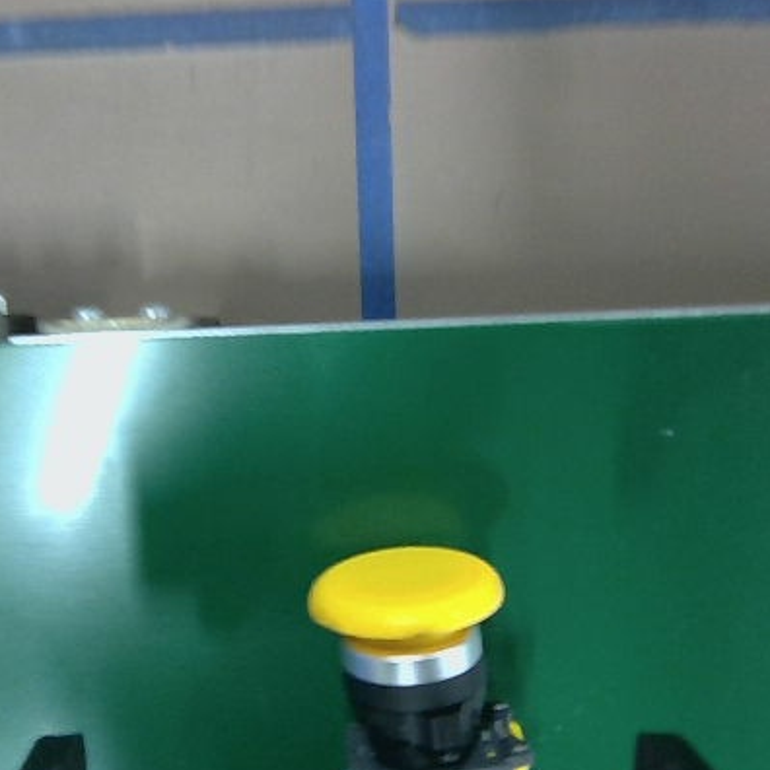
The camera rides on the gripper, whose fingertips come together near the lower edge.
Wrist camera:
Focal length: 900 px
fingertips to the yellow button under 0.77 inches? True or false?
False
